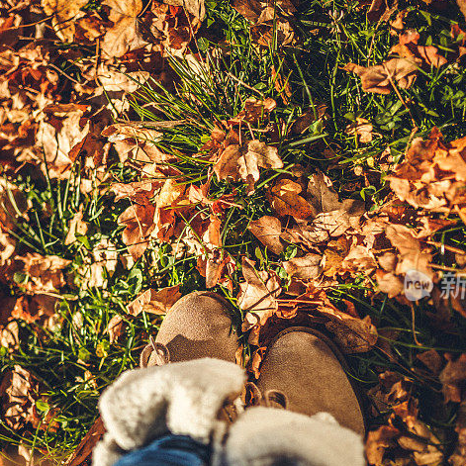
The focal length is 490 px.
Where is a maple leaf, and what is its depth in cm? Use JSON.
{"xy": [387, 74], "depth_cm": 52.2}
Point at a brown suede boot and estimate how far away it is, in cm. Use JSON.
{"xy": [309, 378], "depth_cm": 55.2}
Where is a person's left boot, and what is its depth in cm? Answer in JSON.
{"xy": [175, 381], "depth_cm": 39.5}
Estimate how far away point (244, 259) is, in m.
0.583
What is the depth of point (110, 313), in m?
0.640
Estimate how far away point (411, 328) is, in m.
0.532
